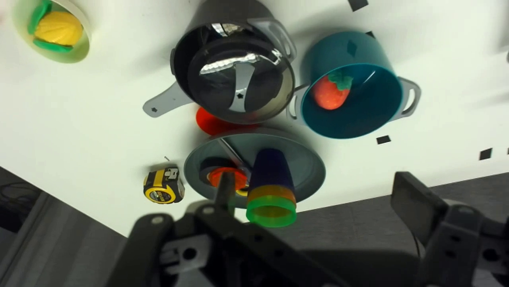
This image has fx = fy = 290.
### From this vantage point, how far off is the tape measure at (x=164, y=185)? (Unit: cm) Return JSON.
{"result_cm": 54.5}

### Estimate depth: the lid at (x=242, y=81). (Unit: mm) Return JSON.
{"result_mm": 300}

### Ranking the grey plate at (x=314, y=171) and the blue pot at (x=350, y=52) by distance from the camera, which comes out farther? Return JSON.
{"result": "grey plate"}

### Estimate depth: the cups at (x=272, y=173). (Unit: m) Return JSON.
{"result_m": 0.458}

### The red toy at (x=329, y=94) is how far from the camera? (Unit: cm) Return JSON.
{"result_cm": 36.2}

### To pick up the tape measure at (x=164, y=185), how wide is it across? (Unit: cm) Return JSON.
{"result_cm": 7.3}

